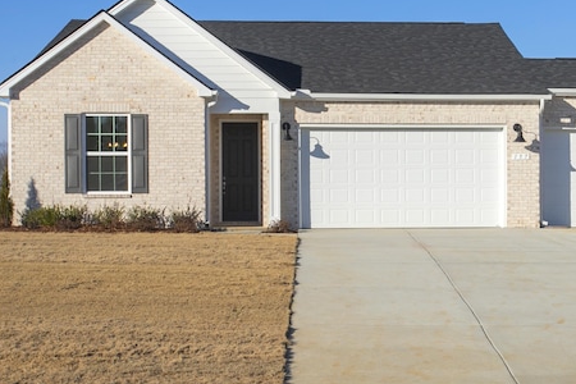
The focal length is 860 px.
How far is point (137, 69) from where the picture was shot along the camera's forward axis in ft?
61.2

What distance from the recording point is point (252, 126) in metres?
20.0

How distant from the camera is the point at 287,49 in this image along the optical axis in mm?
21622

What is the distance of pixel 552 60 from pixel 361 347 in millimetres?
14382

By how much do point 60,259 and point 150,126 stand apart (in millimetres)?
5030

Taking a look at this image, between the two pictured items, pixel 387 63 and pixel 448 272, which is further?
pixel 387 63

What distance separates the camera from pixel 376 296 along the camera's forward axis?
12351 mm

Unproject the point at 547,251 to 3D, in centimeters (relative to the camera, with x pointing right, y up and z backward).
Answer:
(487, -112, -1590)

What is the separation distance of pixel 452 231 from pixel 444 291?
642 cm

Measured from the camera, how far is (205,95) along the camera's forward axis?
18538 millimetres

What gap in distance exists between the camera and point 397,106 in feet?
63.7

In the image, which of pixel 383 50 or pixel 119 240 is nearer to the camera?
pixel 119 240

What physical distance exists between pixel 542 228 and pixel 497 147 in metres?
2.12

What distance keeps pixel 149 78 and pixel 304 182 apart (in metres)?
4.12

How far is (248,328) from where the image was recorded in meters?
10.5

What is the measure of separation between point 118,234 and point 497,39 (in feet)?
37.3

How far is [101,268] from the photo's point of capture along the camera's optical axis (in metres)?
13.7

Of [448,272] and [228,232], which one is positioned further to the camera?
[228,232]

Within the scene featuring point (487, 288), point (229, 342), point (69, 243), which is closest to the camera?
point (229, 342)

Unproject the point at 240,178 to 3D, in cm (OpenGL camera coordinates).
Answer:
(-112, 32, -2013)

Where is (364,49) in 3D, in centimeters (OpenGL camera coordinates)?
(194, 364, -2172)

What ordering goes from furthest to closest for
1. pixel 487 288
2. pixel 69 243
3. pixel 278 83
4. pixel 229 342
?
1. pixel 278 83
2. pixel 69 243
3. pixel 487 288
4. pixel 229 342

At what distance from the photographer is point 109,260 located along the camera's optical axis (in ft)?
47.0
